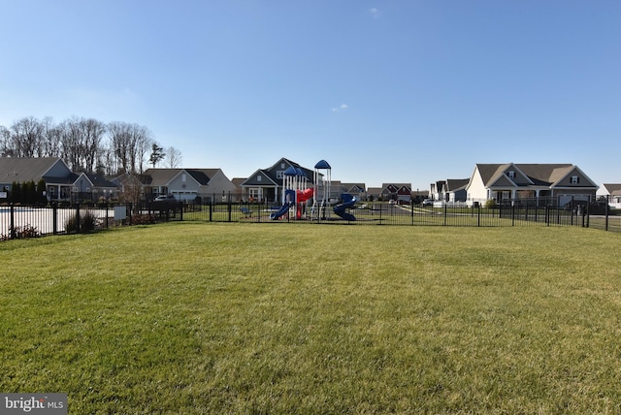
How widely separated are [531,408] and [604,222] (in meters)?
23.8

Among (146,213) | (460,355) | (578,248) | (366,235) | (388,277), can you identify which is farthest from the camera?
(146,213)

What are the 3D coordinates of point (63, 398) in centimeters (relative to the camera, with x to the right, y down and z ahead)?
(-184, 142, 266)

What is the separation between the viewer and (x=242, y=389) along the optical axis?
9.30 ft

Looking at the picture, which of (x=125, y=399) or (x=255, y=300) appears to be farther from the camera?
(x=255, y=300)

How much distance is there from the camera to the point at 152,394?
8.97 ft

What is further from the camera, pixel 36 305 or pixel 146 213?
pixel 146 213

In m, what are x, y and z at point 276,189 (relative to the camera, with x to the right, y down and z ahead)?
(-5.03, -2.62, 52.25)

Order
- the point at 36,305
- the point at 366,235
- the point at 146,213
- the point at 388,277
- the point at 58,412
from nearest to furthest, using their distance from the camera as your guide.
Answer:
the point at 58,412
the point at 36,305
the point at 388,277
the point at 366,235
the point at 146,213

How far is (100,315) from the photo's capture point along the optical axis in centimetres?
438

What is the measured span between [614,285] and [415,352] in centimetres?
506

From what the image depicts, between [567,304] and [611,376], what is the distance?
2226mm

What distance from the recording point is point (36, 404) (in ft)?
8.70

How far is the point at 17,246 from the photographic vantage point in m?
10.2

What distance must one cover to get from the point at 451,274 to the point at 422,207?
38.2 m

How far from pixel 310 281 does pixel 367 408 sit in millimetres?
3696

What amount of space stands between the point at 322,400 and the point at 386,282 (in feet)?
12.4

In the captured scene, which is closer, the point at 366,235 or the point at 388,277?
the point at 388,277

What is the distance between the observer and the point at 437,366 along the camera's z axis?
3254mm

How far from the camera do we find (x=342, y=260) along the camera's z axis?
848 centimetres

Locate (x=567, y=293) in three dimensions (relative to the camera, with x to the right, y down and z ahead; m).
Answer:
(4.08, 1.36, 5.69)

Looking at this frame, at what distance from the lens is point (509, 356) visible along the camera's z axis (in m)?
3.46

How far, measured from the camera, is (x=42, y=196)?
40062mm
